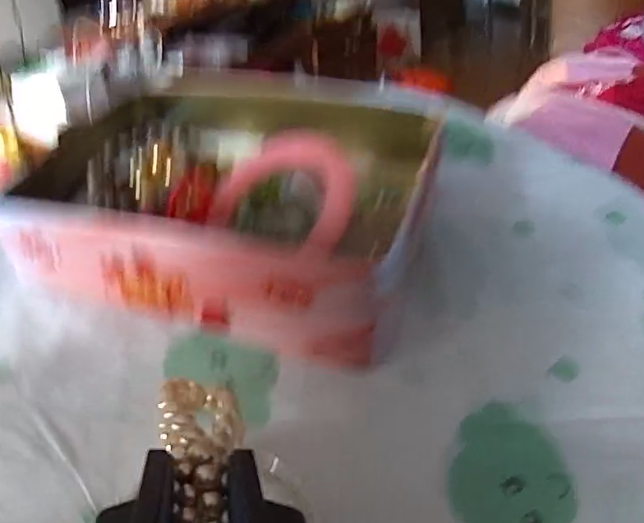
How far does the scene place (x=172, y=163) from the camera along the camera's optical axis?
240 mm

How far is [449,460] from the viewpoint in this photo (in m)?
0.149

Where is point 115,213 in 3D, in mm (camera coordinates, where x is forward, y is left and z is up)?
(222, 95, 25)

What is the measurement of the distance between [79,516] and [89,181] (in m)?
0.163

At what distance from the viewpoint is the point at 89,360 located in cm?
18.1

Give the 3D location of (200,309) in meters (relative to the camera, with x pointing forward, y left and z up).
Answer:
(0.191, 0.047, -0.018)

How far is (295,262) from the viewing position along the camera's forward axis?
0.526 feet

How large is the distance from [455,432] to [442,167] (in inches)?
6.94

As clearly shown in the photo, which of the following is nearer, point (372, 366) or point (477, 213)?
point (372, 366)

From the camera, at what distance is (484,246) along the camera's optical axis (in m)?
0.235

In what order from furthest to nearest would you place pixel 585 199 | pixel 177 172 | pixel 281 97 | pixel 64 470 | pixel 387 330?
1. pixel 281 97
2. pixel 585 199
3. pixel 177 172
4. pixel 387 330
5. pixel 64 470

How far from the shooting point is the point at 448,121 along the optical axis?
335 millimetres

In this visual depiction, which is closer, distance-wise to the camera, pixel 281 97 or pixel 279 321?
pixel 279 321

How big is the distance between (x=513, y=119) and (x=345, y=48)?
1.401 metres

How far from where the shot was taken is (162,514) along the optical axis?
0.272ft

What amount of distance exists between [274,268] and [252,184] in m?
0.085

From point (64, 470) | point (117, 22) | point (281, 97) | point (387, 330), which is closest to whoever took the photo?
point (64, 470)

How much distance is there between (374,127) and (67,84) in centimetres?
92.3

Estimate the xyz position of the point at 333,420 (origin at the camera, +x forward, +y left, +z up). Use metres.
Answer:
(0.162, -0.005, -0.052)

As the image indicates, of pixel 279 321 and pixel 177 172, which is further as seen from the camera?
pixel 177 172

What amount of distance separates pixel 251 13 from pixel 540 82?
1.085m

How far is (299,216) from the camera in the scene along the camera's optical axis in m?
0.223

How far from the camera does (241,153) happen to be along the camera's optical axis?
302 millimetres
